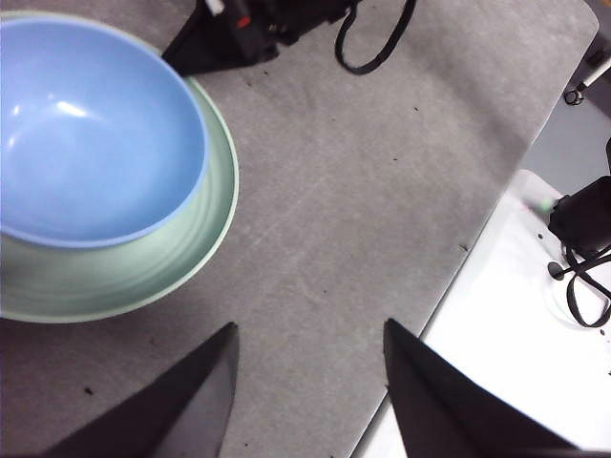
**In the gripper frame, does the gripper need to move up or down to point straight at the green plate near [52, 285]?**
Move down.

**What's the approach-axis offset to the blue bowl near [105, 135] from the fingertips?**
Still 19.2cm.

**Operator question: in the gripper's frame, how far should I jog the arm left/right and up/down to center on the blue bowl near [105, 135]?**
Shift 14.1cm left and 2.7cm up.

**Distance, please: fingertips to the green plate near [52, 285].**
Around 19.7cm to the green plate near [52, 285].

